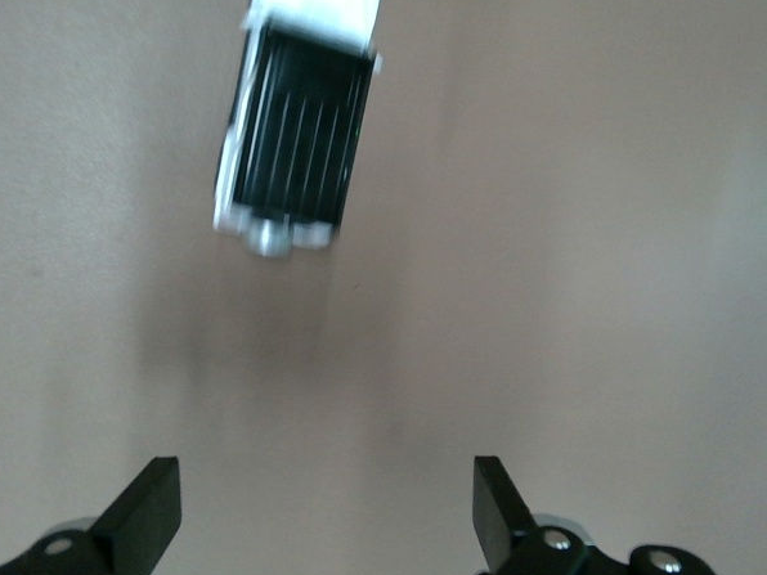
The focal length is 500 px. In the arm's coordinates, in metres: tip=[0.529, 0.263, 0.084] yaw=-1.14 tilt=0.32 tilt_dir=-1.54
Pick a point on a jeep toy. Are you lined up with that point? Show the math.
Jeep toy: pixel (297, 140)
Where the gripper would land: (286, 367)
Offset right in the picture ≈ 0.000 m
Offset up in the picture ≈ 0.105 m
Picture right, in the arm's axes = (cos(yaw), sin(yaw)) = (cos(-1.14), sin(-1.14)) = (0.418, -0.909)
Picture up, in the arm's axes = (-sin(yaw), cos(yaw)) = (0.909, 0.418)
Move = offset right × picture right + offset up × picture up = 0.000 × (0.418, -0.909) + 0.105 × (0.909, 0.418) = (0.095, 0.044) m
New position = tip + move = (0.529, 0.263) + (0.095, 0.044) = (0.624, 0.307) m
Distance to move = √(0.095² + 0.044²) = 0.105 m
Lined up (within 0.02 m)? 0.105 ≥ 0.02, so no
